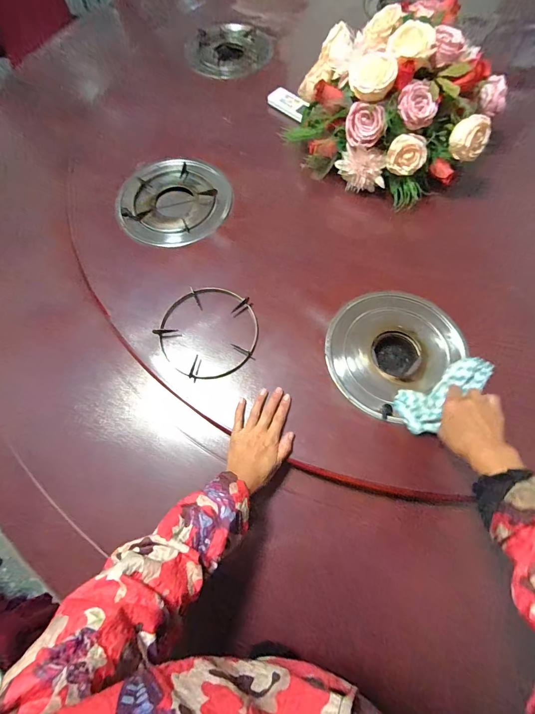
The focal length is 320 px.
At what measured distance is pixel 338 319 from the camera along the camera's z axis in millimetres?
630

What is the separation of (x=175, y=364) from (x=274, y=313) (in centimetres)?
21.6

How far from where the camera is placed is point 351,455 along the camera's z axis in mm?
556

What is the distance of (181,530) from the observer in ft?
1.33

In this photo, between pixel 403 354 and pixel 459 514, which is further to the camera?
pixel 403 354

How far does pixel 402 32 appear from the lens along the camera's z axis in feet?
1.91

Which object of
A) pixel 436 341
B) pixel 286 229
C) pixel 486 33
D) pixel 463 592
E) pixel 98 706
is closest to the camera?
pixel 98 706

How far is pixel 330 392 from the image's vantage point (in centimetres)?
58.0

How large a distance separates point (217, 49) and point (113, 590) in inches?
50.36

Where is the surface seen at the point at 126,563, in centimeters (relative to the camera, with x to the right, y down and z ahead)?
(-15.2, 22.2, 34.5)

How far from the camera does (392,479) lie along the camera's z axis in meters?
0.54

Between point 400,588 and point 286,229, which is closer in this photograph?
point 400,588

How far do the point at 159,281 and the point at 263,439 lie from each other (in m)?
0.39

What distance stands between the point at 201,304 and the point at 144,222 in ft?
0.85

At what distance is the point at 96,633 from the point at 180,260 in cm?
60.5

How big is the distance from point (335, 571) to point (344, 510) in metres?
0.10

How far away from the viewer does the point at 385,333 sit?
2.027 ft

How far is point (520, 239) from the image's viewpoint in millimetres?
695

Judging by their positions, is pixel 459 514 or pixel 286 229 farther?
pixel 286 229

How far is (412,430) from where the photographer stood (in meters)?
0.54

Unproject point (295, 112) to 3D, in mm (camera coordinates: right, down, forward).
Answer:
(73, -630, 827)

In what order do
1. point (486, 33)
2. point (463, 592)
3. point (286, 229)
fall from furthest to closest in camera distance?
1. point (486, 33)
2. point (286, 229)
3. point (463, 592)

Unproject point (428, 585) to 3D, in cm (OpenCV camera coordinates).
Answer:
(24.7, 35.0, 49.1)
